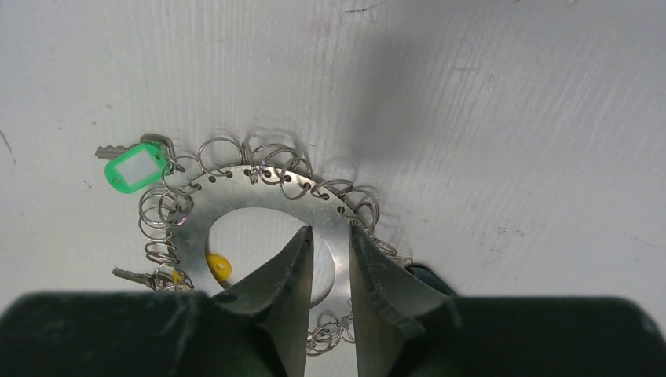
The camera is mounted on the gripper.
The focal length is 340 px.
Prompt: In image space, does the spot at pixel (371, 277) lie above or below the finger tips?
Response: below

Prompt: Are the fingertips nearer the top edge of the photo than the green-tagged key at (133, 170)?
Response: no

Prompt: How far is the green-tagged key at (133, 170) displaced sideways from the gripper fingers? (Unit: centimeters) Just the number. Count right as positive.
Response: -12

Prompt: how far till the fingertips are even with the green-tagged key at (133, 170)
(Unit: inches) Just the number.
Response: 2

